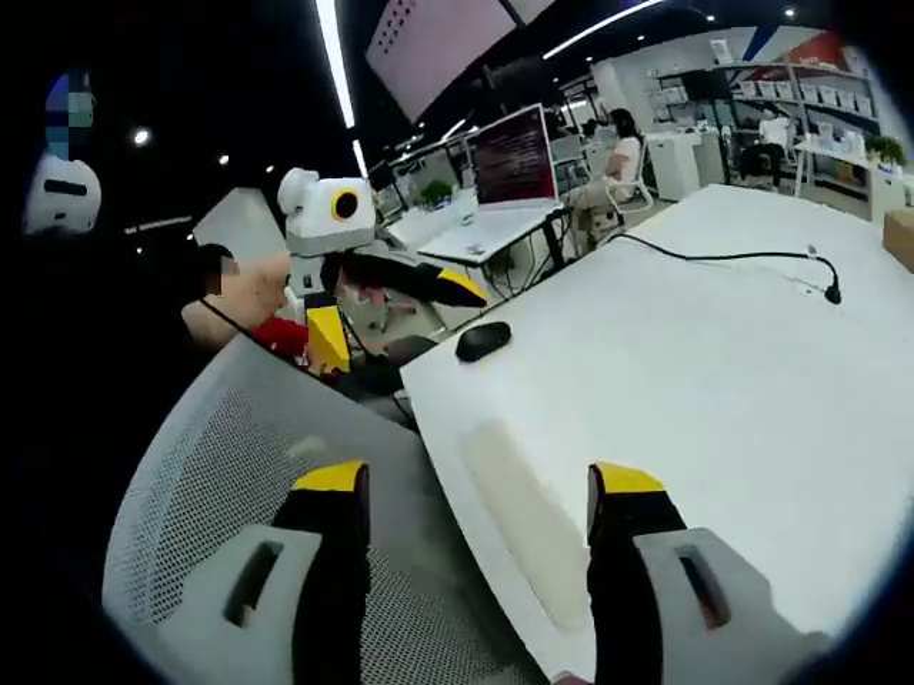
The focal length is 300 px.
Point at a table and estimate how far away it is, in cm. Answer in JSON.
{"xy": [714, 386], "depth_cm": 25.2}
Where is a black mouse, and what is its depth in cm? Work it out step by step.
Position in the image: (483, 340)
Edge pixels: (456, 353), (508, 326)
Size in the image = sqrt((508 - 456)^2 + (353 - 326)^2) = 59 px
Real size ≈ 9.6 cm
Distance from the camera = focal length * real size / size in the image = 300 * 9.6 / 59 = 48.8 cm
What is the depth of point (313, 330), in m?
0.177
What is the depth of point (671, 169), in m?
2.541
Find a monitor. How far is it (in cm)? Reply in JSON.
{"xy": [511, 157], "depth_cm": 66.6}
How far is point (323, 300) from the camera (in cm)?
20.1
